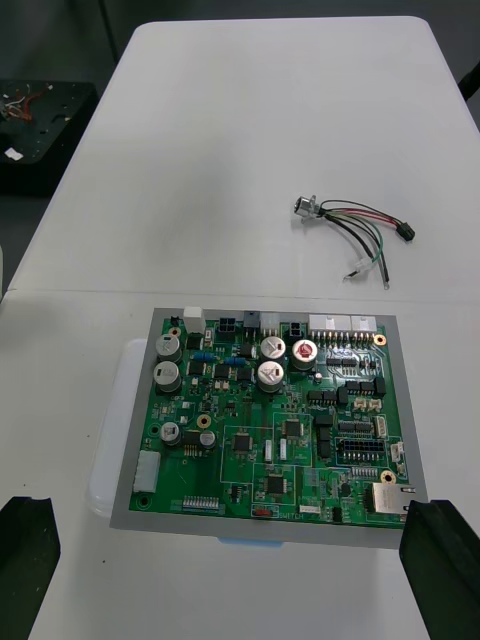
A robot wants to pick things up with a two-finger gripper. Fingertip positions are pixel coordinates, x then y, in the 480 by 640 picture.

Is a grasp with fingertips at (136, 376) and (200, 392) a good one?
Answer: Yes

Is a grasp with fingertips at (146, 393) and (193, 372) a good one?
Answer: Yes

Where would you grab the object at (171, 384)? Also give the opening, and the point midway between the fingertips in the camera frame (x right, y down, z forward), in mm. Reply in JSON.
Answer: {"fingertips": [[142, 386], [197, 377]], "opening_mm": 39, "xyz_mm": [-46, 43, 280]}

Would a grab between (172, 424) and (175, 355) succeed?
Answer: No

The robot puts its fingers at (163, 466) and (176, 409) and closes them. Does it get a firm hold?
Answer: Yes

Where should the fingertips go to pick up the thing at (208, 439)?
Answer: [[183, 478], [190, 400]]

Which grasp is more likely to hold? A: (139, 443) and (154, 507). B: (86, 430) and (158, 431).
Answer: A

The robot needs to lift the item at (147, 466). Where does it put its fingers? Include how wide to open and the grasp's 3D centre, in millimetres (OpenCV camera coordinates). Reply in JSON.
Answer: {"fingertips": [[127, 462], [170, 483]], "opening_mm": 32, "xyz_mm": [-54, 97, 249]}

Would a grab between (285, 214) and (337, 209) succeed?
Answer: No

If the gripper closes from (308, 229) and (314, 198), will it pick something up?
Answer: Yes

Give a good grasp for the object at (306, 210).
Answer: [[291, 223], [330, 201]]

